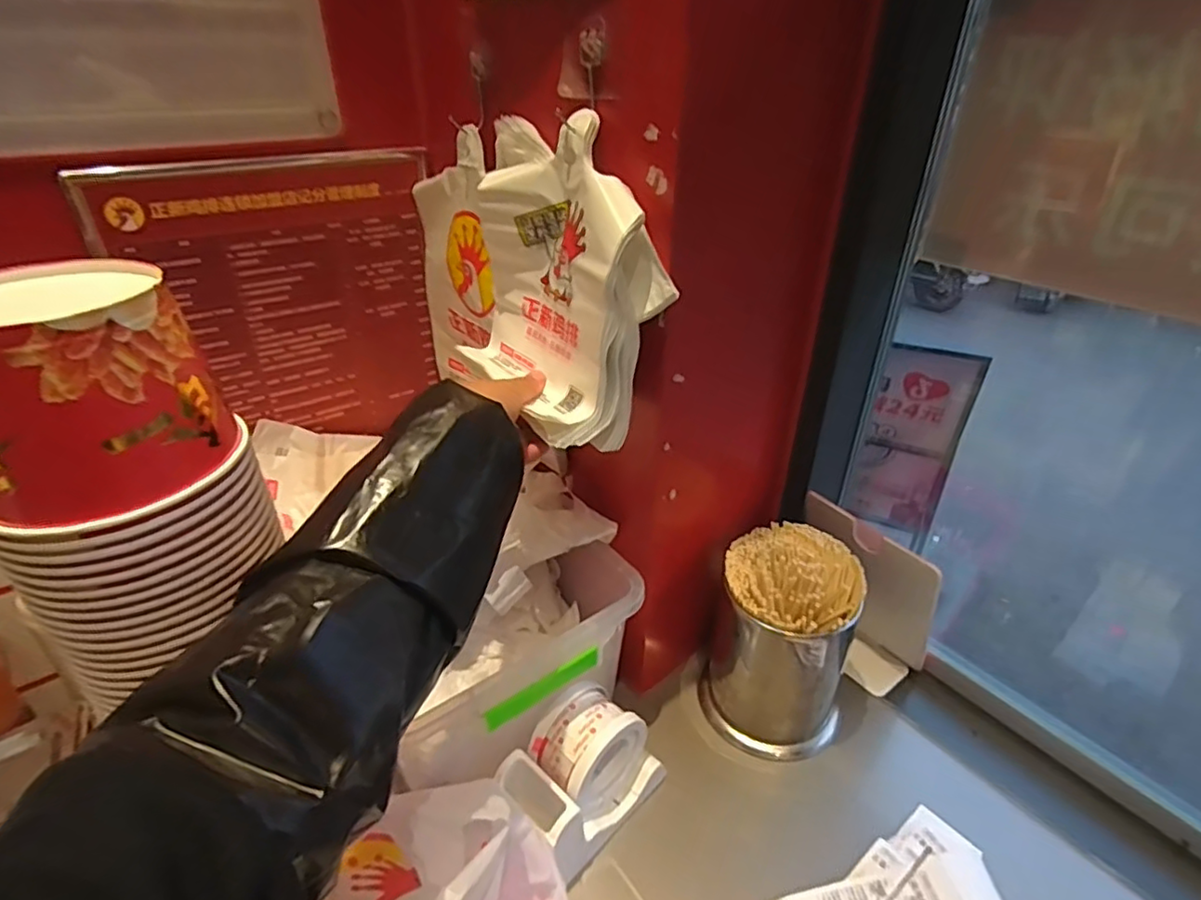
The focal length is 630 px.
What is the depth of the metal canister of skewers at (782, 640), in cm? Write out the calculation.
Edges: (805, 523), (760, 756)
Actual size ≈ 23.9 cm
Apparent size = √((805 − 760)² + (756 − 523)²) = 237 px
Distance = focal length × actual size / apparent size = 630 × 23.9 / 237 = 63.5 cm
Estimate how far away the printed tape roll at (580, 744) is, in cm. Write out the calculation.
Edges: (555, 706), (630, 789)
Actual size ≈ 10.1 cm
Apparent size = √((630 − 555)² + (789 − 706)²) = 112 px
Distance = focal length × actual size / apparent size = 630 × 10.1 / 112 = 56.8 cm
